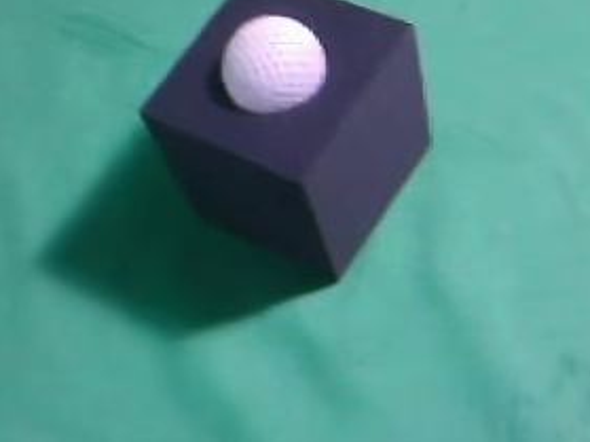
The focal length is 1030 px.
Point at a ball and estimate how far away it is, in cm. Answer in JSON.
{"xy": [273, 64], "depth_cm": 38.9}
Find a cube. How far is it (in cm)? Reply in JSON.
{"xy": [290, 151], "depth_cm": 38.5}
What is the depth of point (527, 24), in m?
0.494
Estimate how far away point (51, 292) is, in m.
0.484
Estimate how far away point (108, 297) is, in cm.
47.5
